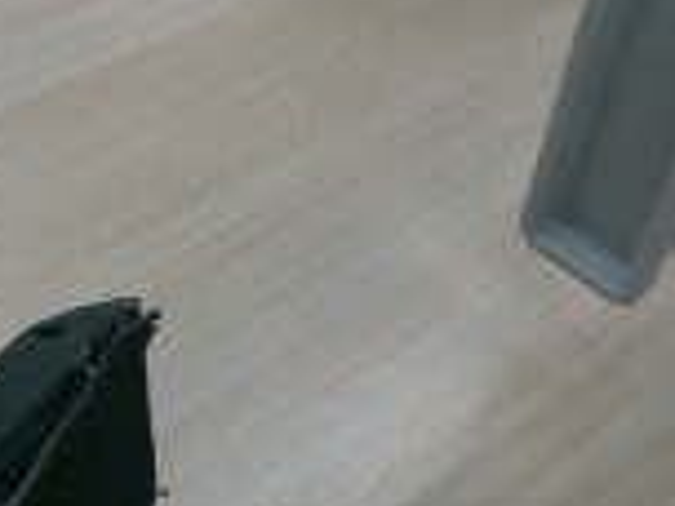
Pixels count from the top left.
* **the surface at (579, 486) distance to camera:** 14.5 centimetres.
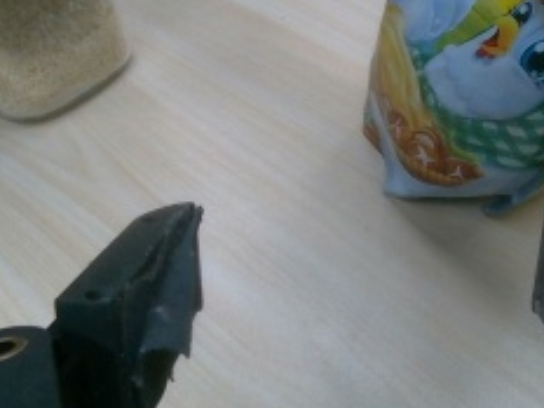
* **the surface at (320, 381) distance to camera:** 15.6 centimetres.
